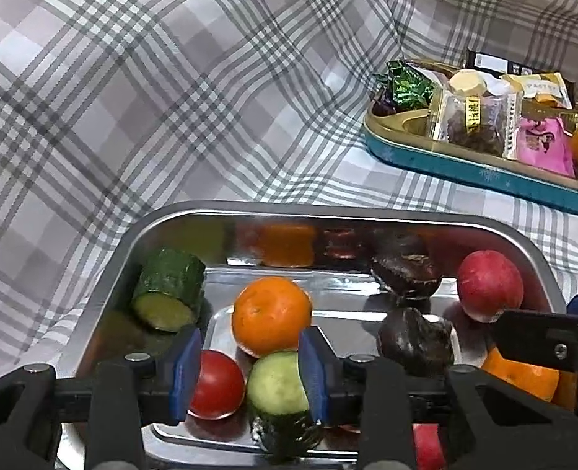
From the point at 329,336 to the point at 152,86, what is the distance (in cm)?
19.7

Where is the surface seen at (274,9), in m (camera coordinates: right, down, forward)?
(-0.010, -0.192, 0.362)

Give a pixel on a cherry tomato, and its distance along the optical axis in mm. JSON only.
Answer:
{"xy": [216, 384], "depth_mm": 194}

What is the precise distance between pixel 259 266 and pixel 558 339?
7.54 inches

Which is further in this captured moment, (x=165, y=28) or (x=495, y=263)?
(x=165, y=28)

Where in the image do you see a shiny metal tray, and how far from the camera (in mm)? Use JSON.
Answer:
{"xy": [181, 222], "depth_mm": 279}

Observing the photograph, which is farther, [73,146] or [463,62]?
[463,62]

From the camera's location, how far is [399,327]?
221 millimetres

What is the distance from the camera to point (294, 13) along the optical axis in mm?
382

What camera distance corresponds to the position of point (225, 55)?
0.328m

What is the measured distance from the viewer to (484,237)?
10.68 inches

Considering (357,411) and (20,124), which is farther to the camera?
(20,124)

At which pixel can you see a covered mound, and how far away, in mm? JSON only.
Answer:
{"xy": [125, 30], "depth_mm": 266}

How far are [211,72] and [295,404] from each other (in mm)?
243

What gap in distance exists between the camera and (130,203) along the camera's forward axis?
31.0 cm

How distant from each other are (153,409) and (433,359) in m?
0.153

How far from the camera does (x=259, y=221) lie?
0.918ft

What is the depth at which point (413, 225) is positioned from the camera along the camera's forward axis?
0.275 metres

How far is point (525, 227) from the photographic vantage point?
1.055 ft

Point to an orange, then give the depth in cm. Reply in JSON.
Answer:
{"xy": [272, 316], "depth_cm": 22.1}

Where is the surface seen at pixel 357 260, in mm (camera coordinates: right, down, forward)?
(42, 16, 283)
